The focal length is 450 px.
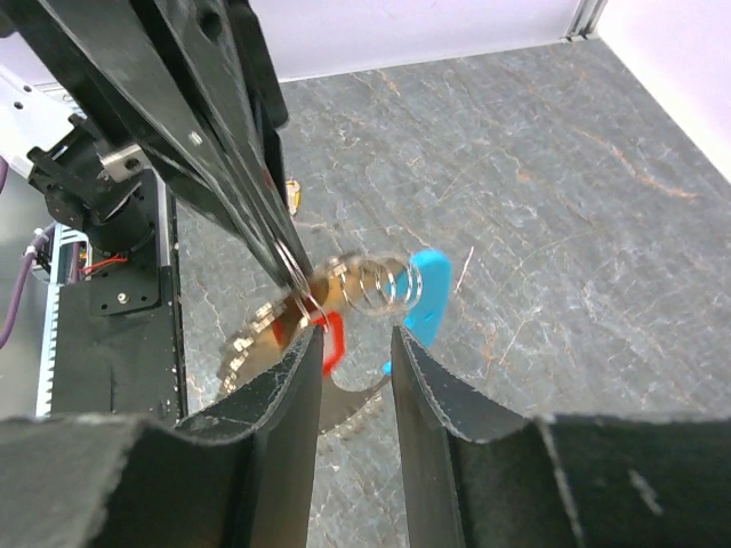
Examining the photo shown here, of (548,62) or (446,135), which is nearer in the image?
(446,135)

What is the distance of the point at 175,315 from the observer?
47.1cm

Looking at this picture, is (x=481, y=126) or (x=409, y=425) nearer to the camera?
(x=409, y=425)

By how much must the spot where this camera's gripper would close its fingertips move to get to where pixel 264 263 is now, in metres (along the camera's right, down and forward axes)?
(-0.031, -0.025, -0.001)

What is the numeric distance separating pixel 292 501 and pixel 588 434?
0.069 meters

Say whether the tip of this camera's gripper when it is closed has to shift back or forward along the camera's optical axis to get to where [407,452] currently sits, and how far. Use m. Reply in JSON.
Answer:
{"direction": "back", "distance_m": 0.039}

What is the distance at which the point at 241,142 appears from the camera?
0.139 m

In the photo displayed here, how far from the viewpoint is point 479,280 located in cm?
49.8

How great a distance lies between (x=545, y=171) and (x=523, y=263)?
153mm

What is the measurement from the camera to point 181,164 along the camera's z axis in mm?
168

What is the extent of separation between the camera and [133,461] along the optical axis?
34 mm

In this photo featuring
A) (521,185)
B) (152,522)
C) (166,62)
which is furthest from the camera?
(521,185)

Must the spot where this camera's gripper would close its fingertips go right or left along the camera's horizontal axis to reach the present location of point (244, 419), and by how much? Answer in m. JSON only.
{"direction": "left", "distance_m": 0.018}

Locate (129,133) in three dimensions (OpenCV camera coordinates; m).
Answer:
(-0.089, -0.054, 0.168)

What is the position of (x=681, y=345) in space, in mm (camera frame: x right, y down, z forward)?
(333, 74, 463)

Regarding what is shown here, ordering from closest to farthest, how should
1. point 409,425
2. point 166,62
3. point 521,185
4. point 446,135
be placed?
1. point 409,425
2. point 166,62
3. point 521,185
4. point 446,135

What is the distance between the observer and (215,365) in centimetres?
44.1

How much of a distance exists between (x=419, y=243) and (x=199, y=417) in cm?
45.7

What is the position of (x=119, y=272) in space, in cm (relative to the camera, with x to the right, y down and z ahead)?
(-26.4, -0.3, 48.0)

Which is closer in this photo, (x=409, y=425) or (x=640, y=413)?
(x=409, y=425)

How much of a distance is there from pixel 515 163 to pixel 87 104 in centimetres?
53.1

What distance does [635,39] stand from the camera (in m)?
0.707

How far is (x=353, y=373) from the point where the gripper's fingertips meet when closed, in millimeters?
300

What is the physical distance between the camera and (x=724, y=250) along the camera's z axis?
1.724ft

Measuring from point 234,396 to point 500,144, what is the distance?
596 millimetres

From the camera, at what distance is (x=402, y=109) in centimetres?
64.1

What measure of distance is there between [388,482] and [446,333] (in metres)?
0.155
